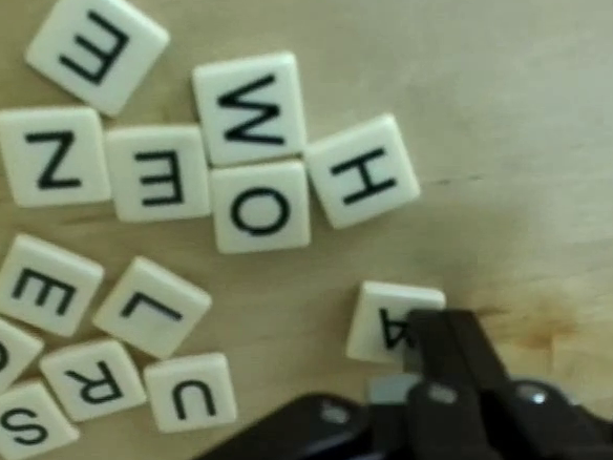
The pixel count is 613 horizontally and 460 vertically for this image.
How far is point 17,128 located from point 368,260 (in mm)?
74

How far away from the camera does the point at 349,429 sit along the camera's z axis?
0.115 m

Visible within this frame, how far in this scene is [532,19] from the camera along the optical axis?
0.472 ft

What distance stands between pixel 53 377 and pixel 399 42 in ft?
0.332

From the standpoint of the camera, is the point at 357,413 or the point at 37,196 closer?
the point at 357,413

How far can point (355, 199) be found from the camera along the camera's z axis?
0.152 meters

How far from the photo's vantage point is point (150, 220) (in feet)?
0.496

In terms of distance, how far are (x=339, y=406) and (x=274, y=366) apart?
0.058 m

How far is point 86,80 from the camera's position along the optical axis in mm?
138

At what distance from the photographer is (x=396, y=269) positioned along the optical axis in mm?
166

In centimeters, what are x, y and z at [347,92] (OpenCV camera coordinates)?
(0.8, -2.6, 14.7)

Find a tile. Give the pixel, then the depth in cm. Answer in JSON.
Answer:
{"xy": [373, 322], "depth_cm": 17.2}

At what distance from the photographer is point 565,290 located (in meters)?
0.173

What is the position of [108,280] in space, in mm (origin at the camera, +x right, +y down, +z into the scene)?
(-42, 11, 161)

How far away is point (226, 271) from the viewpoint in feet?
0.534

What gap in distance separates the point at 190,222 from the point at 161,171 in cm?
1.5

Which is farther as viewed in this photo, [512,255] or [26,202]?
[512,255]

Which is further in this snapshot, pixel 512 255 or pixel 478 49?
pixel 512 255
